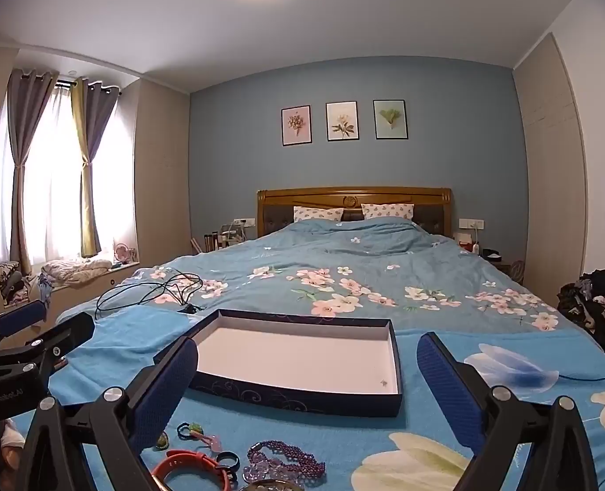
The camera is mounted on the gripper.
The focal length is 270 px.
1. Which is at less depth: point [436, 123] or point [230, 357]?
point [230, 357]
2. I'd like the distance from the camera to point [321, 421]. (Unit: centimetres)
23.0
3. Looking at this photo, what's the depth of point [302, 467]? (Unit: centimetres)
16.9
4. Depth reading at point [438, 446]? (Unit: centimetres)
17.2
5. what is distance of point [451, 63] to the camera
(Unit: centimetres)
191.4
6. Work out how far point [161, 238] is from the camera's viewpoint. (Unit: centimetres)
257.9
